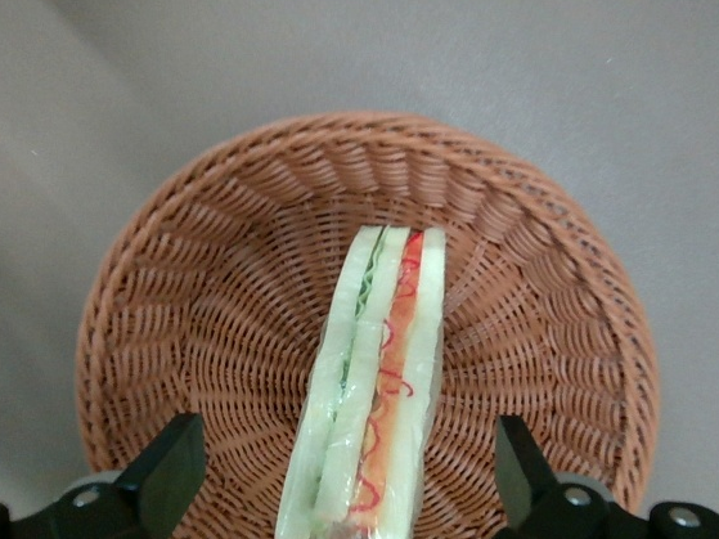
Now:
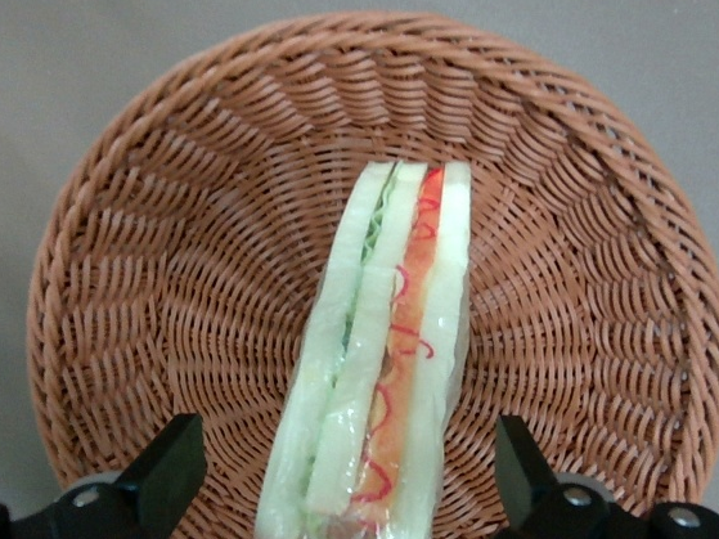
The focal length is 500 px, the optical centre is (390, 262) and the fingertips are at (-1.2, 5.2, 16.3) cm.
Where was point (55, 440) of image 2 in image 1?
[99, 462]
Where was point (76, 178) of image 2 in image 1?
[118, 244]
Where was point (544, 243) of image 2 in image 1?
[510, 290]
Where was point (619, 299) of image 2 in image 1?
[572, 338]
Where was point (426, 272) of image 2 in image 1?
[407, 325]
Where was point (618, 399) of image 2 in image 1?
[574, 421]
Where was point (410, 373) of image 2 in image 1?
[394, 409]
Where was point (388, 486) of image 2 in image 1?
[377, 499]
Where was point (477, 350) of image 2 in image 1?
[455, 381]
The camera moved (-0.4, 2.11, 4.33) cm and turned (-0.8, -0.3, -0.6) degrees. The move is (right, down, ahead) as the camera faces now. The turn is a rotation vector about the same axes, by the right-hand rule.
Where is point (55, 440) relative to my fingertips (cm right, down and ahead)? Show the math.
In image 1: (99, 462)
Lens distortion: small
Without the rotation = (99, 462) rotated by (0.8, 0.3, 0.6) degrees = (102, 450)
Shift in x = 102 - 55 = 47 px
Pixels from centre = 102 - 390 = -288 px
Depth = (focal length * move right - pixels from centre * move ahead) / shift = (500 * (-0.4) - (-288) * 4.33) / 47 = (-200 - (-1247.04)) / 47 = 1047.04 / 47 = 22.3 cm
Right of the camera: about -15.1 cm
Down from the camera: about 8.0 cm
Offset = (right, down, depth) - fingertips = (-15.1, 8.0, 22.3) - (-1.2, 5.2, 16.3) = (-13.9, 2.8, 6.0) cm
Between the fingers? no
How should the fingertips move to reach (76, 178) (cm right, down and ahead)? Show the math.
In image 1: (118, 244)
Lens distortion: small
Without the rotation = (118, 244) rotated by (0.8, 0.3, 0.6) degrees = (121, 234)
Shift in y = 234 - 178 = 56 px
Pixels from centre = 234 - 262 = -28 px
Depth = (focal length * move down - pixels from centre * move ahead) / shift = (500 * 2.11 - (-28) * 4.33) / 56 = (1055 - (-121.24)) / 56 = 1176.24 / 56 = 21.0 cm
Right of the camera: about -13.3 cm
Down from the camera: about -3.6 cm
Offset = (right, down, depth) - fingertips = (-13.3, -3.6, 21.0) - (-1.2, 5.2, 16.3) = (-12.1, -8.8, 4.7) cm
Between the fingers? no
